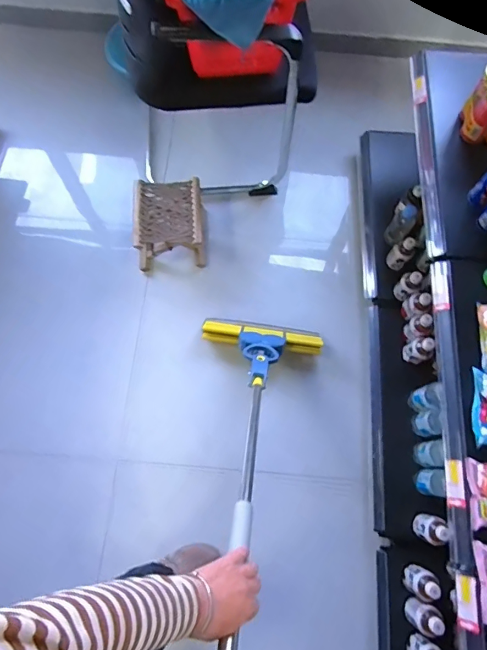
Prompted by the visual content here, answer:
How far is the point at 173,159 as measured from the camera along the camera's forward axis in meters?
1.552

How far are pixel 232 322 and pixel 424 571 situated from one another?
0.827 meters

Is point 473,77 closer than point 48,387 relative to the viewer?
Yes

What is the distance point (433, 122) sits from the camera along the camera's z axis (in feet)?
3.994

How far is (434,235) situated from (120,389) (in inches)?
41.02

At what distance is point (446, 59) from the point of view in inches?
50.08

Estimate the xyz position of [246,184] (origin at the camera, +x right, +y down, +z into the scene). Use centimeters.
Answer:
(1.1, -49.0, 153.0)

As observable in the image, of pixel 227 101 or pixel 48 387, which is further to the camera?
pixel 48 387

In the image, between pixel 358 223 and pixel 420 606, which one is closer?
pixel 420 606

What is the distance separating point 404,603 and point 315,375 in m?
0.635

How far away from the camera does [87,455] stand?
1.416 metres

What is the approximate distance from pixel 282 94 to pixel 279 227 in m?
0.457

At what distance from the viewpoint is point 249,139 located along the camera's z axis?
1.411 metres

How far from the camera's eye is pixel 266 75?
3.820 feet

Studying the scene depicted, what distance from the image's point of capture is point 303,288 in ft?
4.802

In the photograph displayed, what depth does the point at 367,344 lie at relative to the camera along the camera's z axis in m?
1.359

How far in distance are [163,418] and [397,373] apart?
75.0cm

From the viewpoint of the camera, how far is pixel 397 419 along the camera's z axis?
1.297m

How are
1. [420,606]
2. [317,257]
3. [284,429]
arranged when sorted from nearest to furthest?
[420,606] → [284,429] → [317,257]

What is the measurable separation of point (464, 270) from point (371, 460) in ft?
1.923

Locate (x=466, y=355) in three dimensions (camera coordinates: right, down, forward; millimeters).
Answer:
(515, 71, 1008)

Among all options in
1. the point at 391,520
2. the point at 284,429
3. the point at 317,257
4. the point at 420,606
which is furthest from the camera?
the point at 317,257

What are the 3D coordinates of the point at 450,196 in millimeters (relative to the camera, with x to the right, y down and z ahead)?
(554, -344, 1169)
